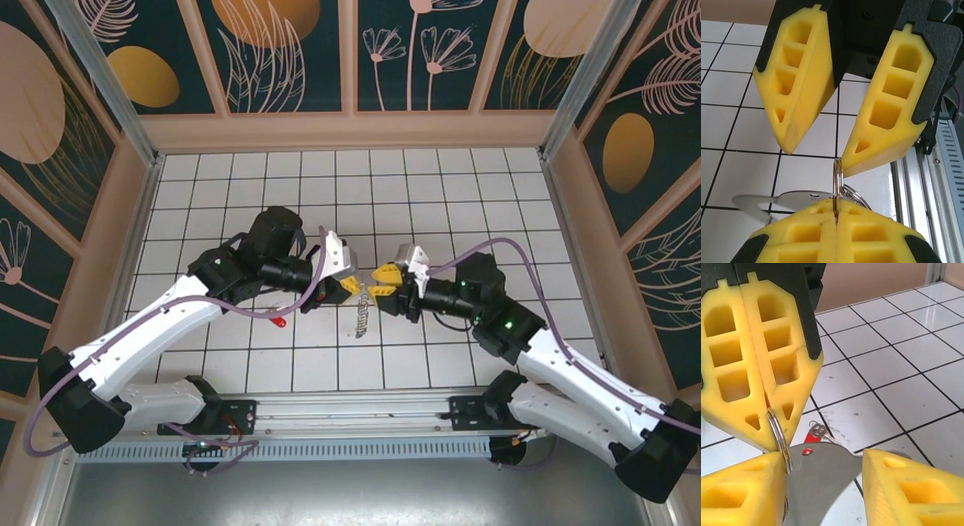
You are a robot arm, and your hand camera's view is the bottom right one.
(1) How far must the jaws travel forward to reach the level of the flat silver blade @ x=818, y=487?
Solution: The approach depth from the fingertips to the flat silver blade @ x=818, y=487 is about 0.184 metres.
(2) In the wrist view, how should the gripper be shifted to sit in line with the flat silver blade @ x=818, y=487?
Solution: For a straight-on approach to the flat silver blade @ x=818, y=487, shift the end effector 0.002 metres left and 0.235 metres down.
